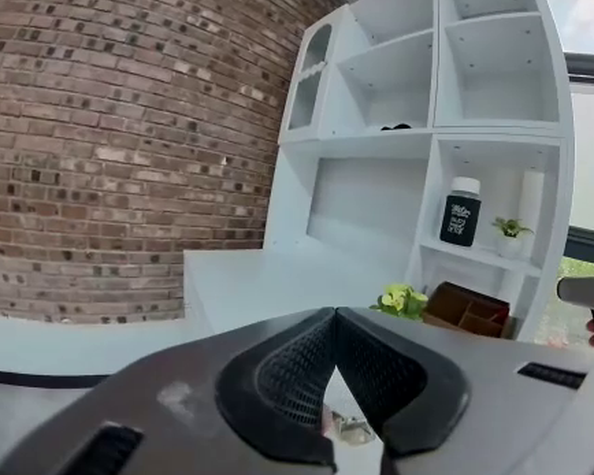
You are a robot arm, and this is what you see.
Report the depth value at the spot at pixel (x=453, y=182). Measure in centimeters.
38.3 cm
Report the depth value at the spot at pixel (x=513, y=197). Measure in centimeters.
40.2 cm
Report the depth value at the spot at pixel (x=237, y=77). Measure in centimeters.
78.3 cm
